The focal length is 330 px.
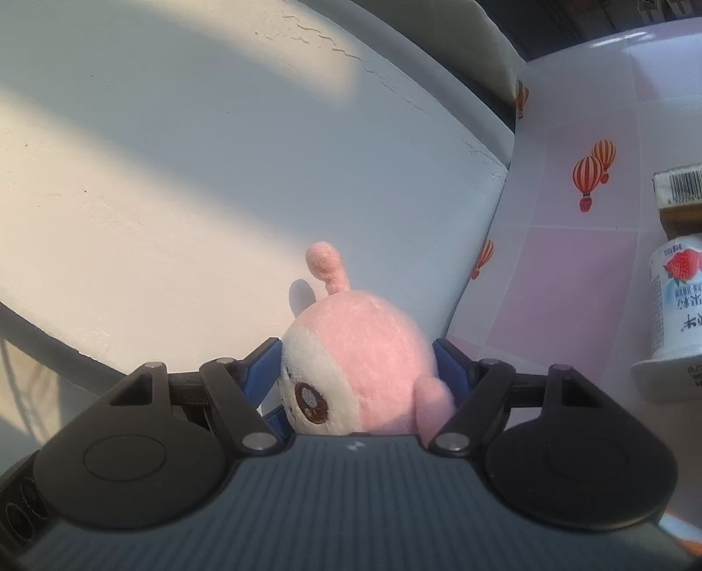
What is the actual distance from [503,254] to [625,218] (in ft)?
0.342

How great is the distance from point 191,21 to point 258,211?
0.131 m

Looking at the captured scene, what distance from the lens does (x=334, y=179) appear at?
198mm

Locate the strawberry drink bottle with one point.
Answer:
(678, 299)

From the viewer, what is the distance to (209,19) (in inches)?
5.59

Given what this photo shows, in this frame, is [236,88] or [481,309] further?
[481,309]

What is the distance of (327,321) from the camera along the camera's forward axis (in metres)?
0.119

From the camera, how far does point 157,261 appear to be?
16.1 centimetres

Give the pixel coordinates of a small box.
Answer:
[678,189]

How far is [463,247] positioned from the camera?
25.2 cm

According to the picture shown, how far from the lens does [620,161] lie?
16.6 cm

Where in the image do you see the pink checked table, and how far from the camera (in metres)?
[584,281], 0.173 metres

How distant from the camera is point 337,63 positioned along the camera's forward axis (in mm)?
183

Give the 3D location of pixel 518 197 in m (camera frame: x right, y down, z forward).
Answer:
(0.132, -0.058, 0.246)

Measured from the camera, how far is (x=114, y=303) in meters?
0.153

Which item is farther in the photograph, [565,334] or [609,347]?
[565,334]

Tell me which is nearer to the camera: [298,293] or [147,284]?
[147,284]

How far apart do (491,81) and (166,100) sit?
27.0cm

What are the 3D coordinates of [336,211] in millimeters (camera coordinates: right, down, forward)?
(-13, -35, 203)

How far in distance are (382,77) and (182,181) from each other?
145 mm
